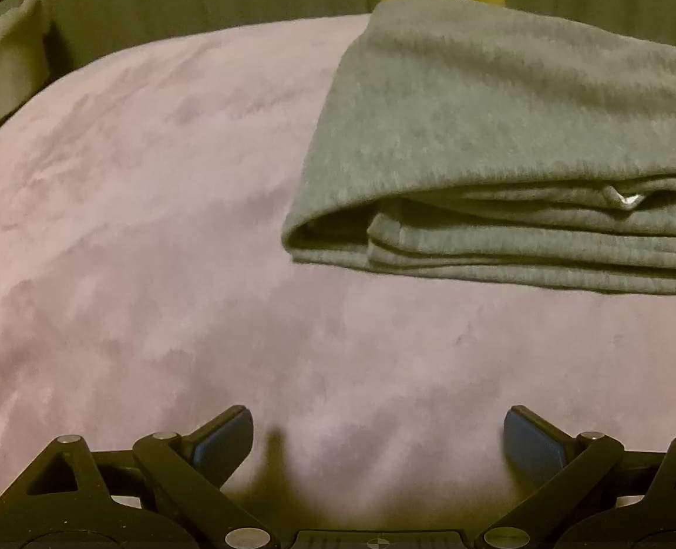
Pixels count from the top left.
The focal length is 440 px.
the spot at [195, 419] camera range ... 0.194 meters
range the spot at [505, 263] to the spot at [336, 39] ... 0.368 meters
pink bed cover (x, y) ... [111, 246]
